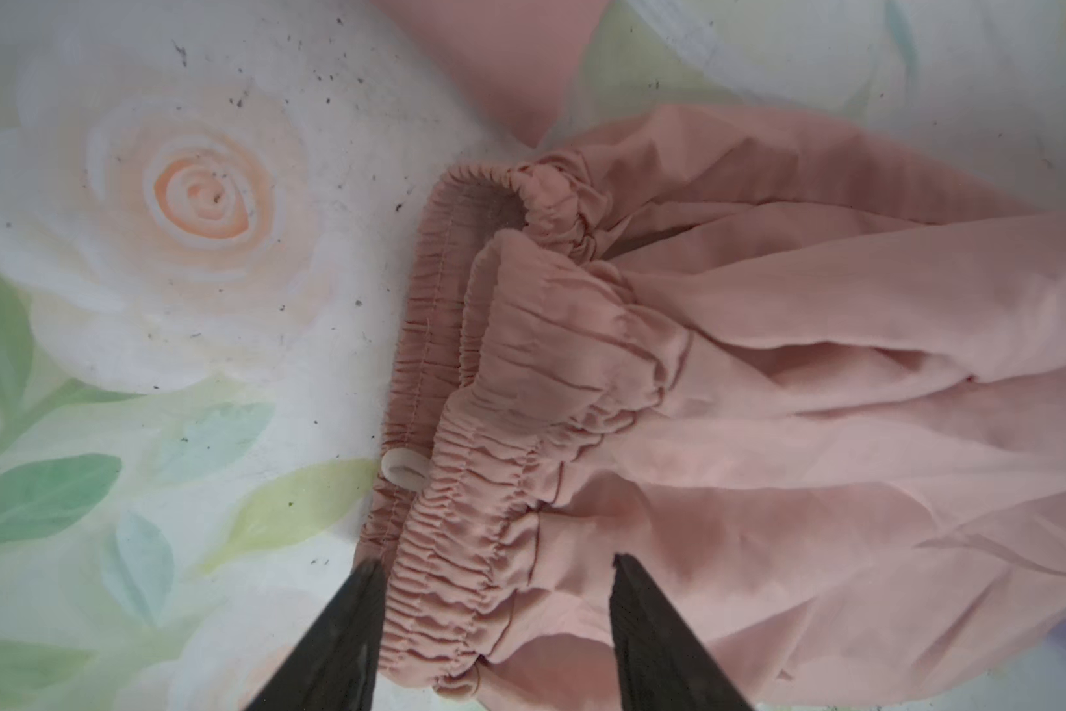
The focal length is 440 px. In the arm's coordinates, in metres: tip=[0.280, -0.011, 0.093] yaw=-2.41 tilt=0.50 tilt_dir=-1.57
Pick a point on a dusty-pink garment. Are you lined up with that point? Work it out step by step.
Dusty-pink garment: at (838, 401)
Going straight down, the gripper lands at: (460, 521)
Error right in the picture: about 0.105 m
Error up in the picture: about 0.030 m
Picture right, in the arm's axes = (cos(yaw), sin(yaw)) = (cos(-2.41), sin(-2.41)) = (-0.744, -0.668)
Picture up, in the arm's axes = (-sin(yaw), cos(yaw)) = (0.668, -0.744)
Move = error right * picture right + error up * picture up = 0.105 * (-0.744, -0.668) + 0.030 * (0.668, -0.744) = (-0.058, -0.092) m
Goal = tip + move = (0.280, -0.011) + (-0.058, -0.092) = (0.222, -0.103) m
Length of the move = sqrt((-0.058)^2 + (-0.092)^2) = 0.109 m
Lined up (within 0.02 m)? 0.109 >= 0.02, so no
